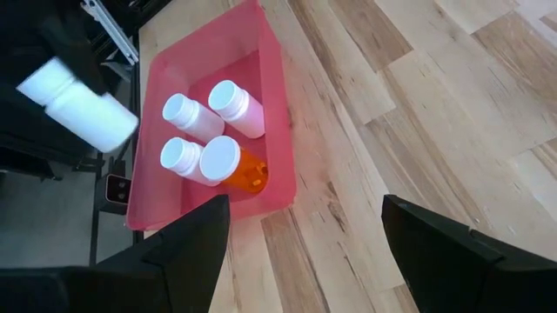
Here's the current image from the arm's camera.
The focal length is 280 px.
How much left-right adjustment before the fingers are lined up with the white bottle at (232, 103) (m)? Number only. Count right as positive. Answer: -0.063
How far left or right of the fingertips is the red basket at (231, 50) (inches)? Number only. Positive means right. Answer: -3.4
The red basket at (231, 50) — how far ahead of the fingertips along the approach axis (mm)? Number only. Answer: 333
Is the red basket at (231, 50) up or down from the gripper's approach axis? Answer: up
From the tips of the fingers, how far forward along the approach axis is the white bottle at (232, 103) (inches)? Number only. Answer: 7.6
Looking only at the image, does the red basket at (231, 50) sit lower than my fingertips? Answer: no
